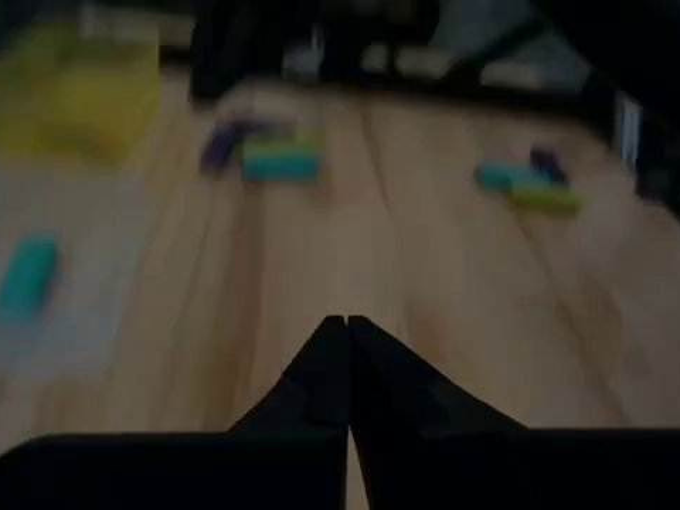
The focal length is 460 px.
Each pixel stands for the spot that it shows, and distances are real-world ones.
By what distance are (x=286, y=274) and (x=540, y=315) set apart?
207 millimetres

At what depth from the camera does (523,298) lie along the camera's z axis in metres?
0.393

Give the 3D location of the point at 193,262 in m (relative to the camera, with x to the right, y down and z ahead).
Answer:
(-0.115, 0.006, 0.352)

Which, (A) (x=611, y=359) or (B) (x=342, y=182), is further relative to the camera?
(B) (x=342, y=182)

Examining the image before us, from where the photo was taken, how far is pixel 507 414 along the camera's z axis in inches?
12.04

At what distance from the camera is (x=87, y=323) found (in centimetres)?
29.3

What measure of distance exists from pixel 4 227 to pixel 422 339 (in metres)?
0.334

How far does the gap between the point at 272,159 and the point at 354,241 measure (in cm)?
12.4

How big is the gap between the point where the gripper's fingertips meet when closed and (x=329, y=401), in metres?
0.044

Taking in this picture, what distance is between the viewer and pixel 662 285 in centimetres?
44.2

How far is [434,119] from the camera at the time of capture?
24.63 inches

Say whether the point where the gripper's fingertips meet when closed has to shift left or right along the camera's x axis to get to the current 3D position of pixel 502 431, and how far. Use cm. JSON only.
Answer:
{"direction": "right", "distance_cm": 1.8}

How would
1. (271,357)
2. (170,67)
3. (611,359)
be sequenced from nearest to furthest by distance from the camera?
(271,357), (611,359), (170,67)

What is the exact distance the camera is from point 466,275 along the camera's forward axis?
0.401m

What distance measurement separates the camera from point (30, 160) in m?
0.408

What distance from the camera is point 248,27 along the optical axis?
0.225 metres

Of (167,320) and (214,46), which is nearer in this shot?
(214,46)

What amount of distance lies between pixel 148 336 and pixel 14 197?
19.4 centimetres

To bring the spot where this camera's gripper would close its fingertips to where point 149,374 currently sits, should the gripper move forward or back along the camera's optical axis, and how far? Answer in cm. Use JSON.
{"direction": "forward", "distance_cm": 16.6}

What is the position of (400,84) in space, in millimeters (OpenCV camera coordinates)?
(83, -238, 648)

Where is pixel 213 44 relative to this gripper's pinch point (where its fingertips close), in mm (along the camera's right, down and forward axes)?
(-65, -125, 115)

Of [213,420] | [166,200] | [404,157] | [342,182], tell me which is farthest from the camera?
[404,157]

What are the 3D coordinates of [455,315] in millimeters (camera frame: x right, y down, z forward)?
(89, 47, 364)

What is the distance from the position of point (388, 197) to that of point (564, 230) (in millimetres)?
181

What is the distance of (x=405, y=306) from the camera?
0.361m

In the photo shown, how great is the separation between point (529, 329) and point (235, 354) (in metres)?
0.226
